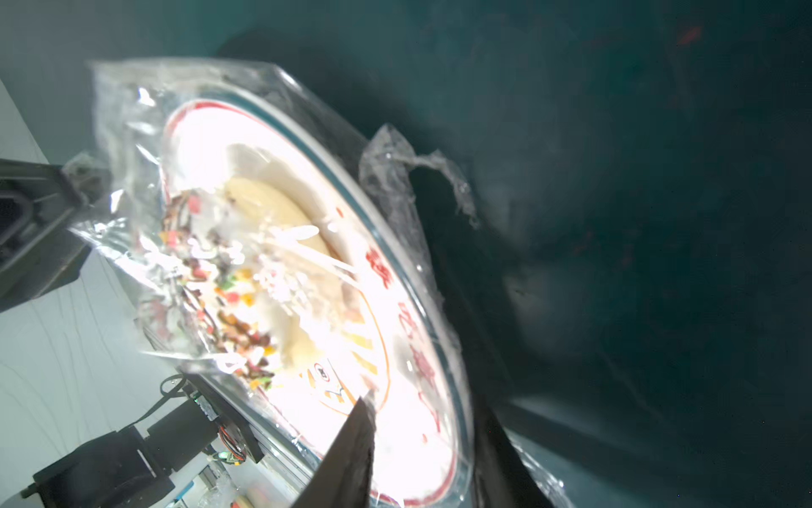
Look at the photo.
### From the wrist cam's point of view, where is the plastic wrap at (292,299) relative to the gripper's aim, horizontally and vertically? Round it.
Left by 5 centimeters, up by 3 centimeters.

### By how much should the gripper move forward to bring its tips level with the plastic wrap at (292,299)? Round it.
Approx. 2 centimeters.

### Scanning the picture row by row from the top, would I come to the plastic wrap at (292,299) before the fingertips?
Yes.

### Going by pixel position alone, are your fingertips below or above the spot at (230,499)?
Above.

